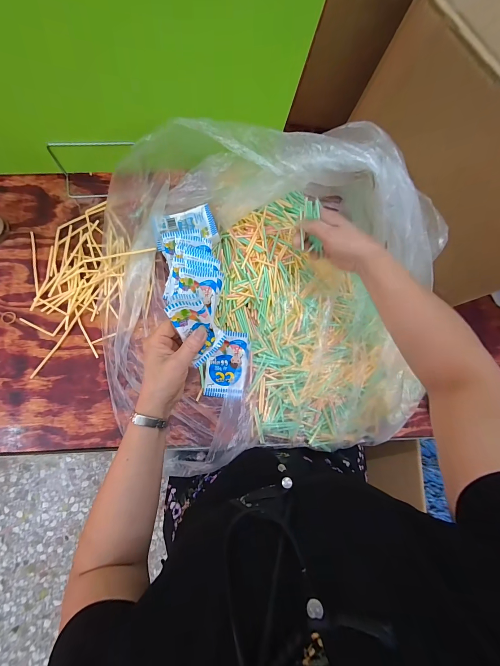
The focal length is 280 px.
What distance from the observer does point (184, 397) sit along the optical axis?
1.552 feet

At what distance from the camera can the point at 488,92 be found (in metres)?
0.358

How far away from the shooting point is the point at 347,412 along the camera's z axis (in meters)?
0.477

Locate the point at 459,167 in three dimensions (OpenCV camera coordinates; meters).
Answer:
(0.288, -0.230, 0.415)

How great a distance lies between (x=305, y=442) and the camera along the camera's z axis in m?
0.480

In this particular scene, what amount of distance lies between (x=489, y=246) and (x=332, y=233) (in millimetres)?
235

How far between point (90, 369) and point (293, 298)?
36.9 centimetres

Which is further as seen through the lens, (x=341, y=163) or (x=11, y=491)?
(x=11, y=491)

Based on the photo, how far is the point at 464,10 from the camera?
0.349 metres

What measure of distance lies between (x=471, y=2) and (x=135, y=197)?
0.483 m

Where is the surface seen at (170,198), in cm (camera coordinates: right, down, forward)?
(-14.4, -23.7, 49.8)

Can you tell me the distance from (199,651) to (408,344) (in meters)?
0.354

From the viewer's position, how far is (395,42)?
0.408 metres

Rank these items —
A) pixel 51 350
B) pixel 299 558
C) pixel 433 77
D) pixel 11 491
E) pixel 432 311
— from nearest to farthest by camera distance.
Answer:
pixel 299 558 → pixel 432 311 → pixel 433 77 → pixel 51 350 → pixel 11 491

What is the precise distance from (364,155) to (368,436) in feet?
1.406

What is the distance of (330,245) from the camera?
42.4cm

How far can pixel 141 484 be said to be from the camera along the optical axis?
0.332 metres

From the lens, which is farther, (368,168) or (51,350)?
(51,350)

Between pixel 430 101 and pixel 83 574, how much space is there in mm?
719

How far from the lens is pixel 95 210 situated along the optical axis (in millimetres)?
505

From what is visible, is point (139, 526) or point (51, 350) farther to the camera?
point (51, 350)

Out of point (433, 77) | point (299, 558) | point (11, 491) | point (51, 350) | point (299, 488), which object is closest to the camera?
point (299, 558)

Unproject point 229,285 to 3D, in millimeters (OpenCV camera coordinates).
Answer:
(-40, -84, 504)
